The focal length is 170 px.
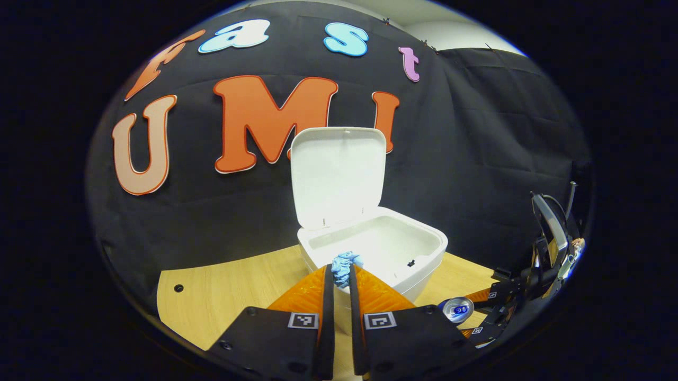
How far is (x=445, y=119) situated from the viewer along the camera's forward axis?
27.67 inches

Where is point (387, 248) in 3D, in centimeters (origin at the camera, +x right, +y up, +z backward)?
(11.8, -15.0, -37.4)

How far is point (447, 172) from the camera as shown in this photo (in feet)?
2.57

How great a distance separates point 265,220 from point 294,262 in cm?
23.1

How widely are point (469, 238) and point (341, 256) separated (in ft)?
3.20

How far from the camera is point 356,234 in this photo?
0.37 m

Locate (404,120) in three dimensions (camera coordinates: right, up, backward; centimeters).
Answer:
(29.6, 37.3, -64.9)

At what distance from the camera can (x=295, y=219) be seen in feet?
2.02

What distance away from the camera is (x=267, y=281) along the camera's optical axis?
0.50 m

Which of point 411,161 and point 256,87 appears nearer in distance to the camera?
point 256,87

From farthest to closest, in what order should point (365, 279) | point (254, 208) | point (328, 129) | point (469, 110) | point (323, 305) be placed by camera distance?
point (469, 110)
point (254, 208)
point (328, 129)
point (365, 279)
point (323, 305)

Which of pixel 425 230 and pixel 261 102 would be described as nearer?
pixel 425 230

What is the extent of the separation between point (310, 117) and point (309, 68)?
19.7 centimetres

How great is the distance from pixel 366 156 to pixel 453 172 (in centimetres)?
75.1

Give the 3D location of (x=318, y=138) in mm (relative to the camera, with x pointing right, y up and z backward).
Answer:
(-32, 101, -259)

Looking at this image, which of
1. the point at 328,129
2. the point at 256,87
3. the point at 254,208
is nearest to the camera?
the point at 328,129

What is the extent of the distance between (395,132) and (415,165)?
0.22 m

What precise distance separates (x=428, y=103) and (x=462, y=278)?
2.976ft

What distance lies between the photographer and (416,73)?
1.876ft

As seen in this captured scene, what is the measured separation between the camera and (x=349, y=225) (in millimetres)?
342

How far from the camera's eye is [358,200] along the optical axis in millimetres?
348

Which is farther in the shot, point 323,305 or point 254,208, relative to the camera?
point 254,208

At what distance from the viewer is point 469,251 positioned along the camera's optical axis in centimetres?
72.6
